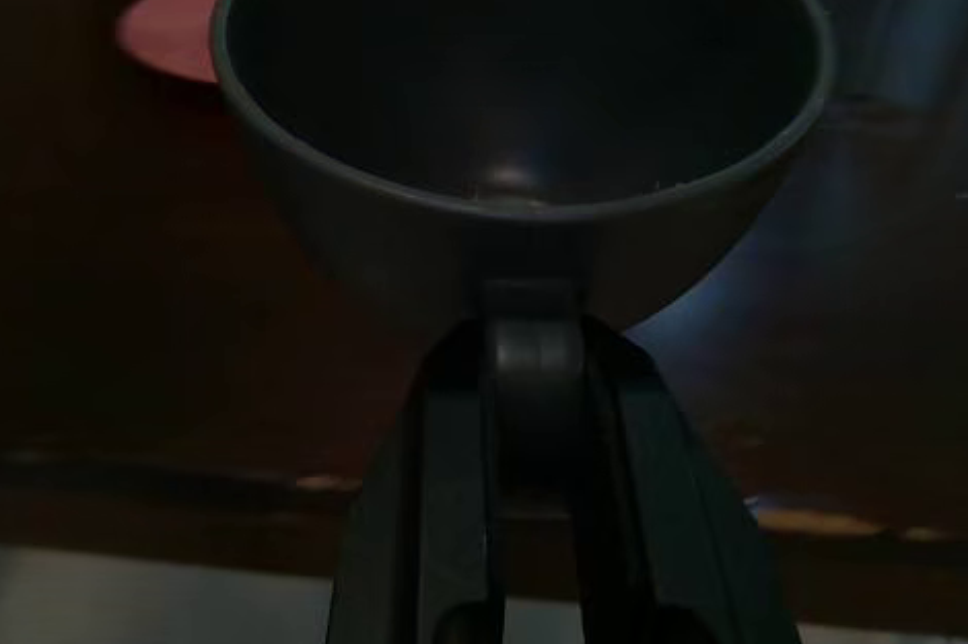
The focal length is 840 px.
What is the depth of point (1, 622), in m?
0.903
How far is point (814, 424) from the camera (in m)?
0.230
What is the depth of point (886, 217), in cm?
31.7
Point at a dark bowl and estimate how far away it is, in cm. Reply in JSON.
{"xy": [491, 81], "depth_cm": 17.2}
